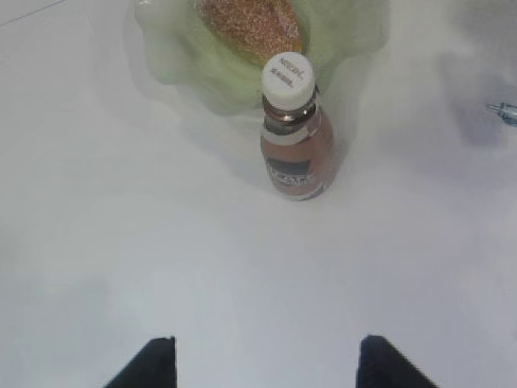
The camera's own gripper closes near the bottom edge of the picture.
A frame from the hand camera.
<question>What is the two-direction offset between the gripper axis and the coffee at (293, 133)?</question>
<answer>Correction is 2.1 cm to the right and 1.2 cm up.</answer>
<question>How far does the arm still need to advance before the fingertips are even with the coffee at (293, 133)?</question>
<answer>25.4 cm more.</answer>
